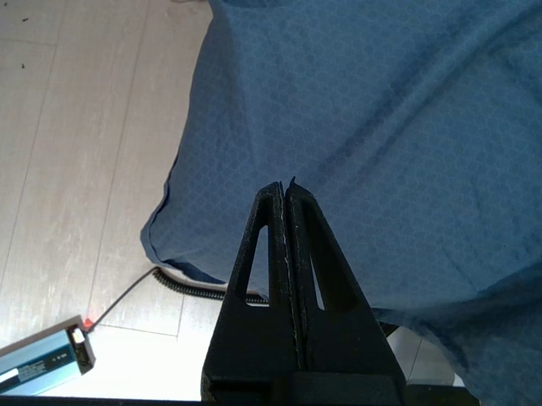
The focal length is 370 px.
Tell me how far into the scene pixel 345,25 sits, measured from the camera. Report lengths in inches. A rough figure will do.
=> 10
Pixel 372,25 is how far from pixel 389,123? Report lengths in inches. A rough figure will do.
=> 3
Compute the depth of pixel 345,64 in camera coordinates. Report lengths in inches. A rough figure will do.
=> 10
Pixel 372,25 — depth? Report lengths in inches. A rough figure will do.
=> 10
